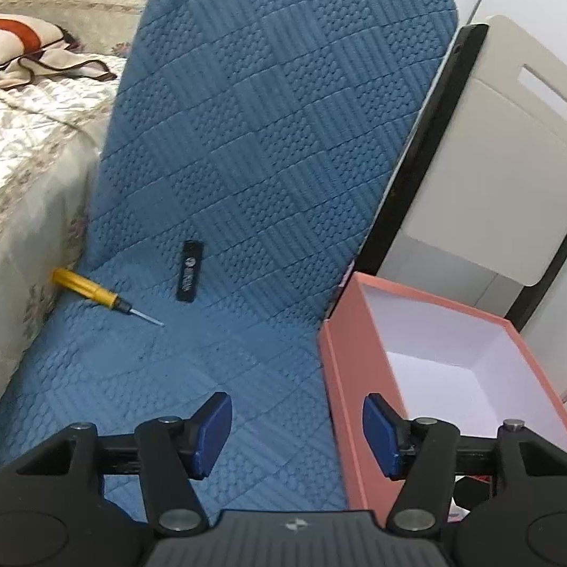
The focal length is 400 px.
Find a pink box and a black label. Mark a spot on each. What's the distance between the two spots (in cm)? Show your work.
Pink box: at (438, 357), depth ≈ 62.8 cm
Black label: at (191, 253), depth ≈ 50.6 cm
Difference in the image plane ≈ 40.4 cm
Depth difference = 62.8 - 50.6 = 12.2 cm
Total distance = √(difference in the image plane² + depth difference²) = √(40.4² + 12.2²) = 42.2 cm
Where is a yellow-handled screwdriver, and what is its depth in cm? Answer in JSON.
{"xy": [61, 276], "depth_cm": 43.6}
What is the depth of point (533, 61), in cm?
37.8
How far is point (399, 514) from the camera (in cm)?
6.2
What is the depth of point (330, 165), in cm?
46.0
